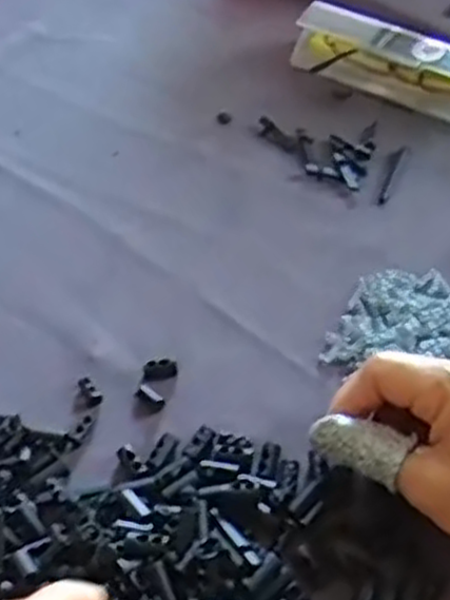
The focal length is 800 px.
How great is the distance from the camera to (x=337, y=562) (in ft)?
1.148

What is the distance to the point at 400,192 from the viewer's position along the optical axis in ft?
1.612

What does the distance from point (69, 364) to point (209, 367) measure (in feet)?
0.245

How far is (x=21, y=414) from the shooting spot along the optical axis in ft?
1.360

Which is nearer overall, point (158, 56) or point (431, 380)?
point (431, 380)

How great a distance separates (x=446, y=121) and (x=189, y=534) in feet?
1.083

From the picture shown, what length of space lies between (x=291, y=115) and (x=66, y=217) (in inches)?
6.50

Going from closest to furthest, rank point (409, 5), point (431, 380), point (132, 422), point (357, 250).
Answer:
point (431, 380), point (132, 422), point (357, 250), point (409, 5)

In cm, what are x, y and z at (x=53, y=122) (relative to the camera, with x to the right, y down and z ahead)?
(-11.9, -12.3, 56.6)

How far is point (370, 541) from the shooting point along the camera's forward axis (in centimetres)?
35.5

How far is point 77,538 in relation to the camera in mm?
350

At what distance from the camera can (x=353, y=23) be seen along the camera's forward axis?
21.69 inches

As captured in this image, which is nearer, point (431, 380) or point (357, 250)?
point (431, 380)

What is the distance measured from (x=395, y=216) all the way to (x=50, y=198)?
0.218 meters

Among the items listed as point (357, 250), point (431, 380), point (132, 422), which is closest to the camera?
point (431, 380)

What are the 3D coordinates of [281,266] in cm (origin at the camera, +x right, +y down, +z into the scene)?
(3.3, -1.9, 46.0)

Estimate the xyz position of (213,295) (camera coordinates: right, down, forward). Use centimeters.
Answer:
(-0.6, -0.2, 45.0)

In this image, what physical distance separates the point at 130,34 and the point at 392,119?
0.742 feet

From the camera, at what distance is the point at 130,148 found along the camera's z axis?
0.544 meters

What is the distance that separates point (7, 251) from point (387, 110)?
0.877 ft

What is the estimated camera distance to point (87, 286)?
0.468 metres

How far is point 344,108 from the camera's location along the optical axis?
1.799 feet

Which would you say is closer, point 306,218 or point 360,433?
point 360,433
